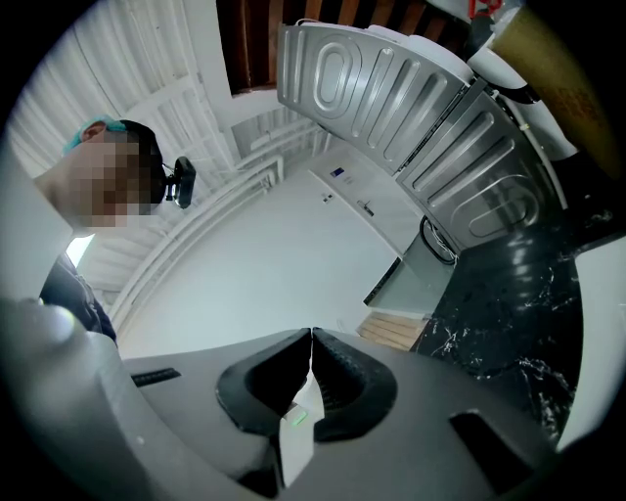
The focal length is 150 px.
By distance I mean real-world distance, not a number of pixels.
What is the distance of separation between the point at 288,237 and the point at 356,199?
1303mm

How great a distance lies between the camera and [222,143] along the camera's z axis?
110.2cm

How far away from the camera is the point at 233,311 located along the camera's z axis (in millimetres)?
1639

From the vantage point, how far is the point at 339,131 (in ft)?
1.94

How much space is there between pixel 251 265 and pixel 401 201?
9.163ft

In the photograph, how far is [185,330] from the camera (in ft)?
4.80

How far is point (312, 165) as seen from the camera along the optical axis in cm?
237.6

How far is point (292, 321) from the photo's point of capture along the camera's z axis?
5.656ft

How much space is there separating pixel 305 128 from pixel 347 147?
4.120 ft

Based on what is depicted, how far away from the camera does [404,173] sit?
1.726 feet

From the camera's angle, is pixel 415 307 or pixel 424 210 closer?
pixel 424 210

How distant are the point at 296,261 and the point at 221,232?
1.14 meters

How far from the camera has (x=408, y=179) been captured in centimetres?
53.0

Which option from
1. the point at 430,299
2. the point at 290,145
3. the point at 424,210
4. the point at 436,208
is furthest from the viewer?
the point at 290,145

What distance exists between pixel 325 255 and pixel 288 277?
1.888 ft

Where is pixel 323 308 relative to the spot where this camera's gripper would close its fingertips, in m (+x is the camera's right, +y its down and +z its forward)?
(0.134, 0.688, 1.709)

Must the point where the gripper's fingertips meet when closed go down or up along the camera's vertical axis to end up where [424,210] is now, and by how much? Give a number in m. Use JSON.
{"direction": "up", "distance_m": 0.238}

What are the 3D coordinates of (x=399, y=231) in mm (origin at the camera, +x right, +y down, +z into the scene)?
(1475, -339, 2296)

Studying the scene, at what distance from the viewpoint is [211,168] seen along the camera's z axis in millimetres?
1476

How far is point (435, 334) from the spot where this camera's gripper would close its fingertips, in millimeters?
285

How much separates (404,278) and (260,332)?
1984 mm

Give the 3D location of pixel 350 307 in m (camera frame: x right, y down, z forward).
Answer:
(0.499, 0.758, 1.865)

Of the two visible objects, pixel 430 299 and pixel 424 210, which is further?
pixel 430 299

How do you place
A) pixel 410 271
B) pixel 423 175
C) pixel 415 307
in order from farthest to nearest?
pixel 410 271, pixel 415 307, pixel 423 175

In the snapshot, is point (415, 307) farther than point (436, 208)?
Yes

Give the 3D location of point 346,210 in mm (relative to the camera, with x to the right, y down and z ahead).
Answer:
(523, -633, 2227)

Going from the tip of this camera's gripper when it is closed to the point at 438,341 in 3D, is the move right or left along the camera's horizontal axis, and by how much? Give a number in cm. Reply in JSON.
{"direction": "right", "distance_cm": 23.6}
